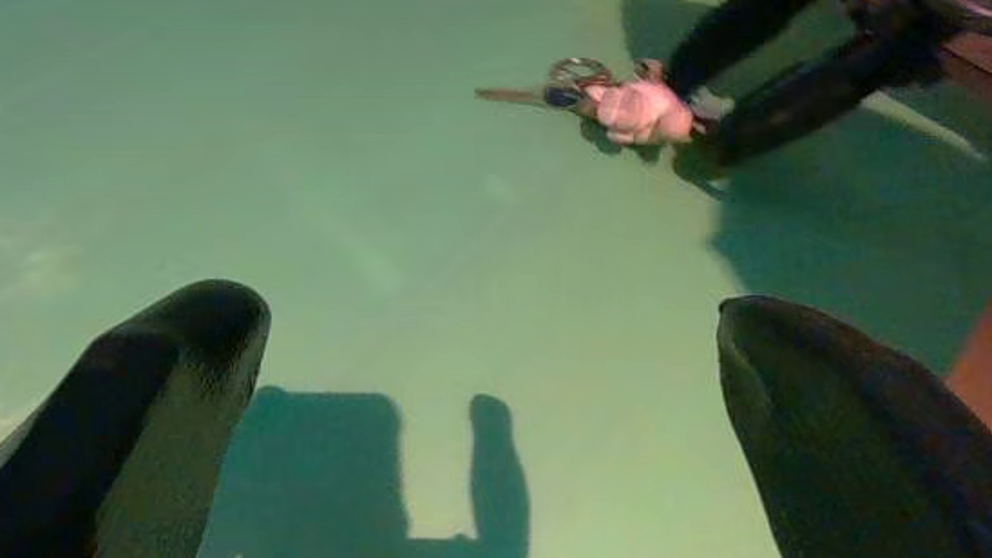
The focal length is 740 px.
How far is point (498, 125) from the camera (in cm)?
31.5
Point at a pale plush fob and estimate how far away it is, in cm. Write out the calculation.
Position in the image: (639, 115)
Opposite edges: (596, 112), (690, 112)
Apparent span = 690 - 596 = 94 px
True span ≈ 3.7 cm
Depth = focal length × true span / apparent span = 740 × 3.7 / 94 = 29.1 cm
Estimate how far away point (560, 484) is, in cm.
23.9
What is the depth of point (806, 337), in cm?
8.4
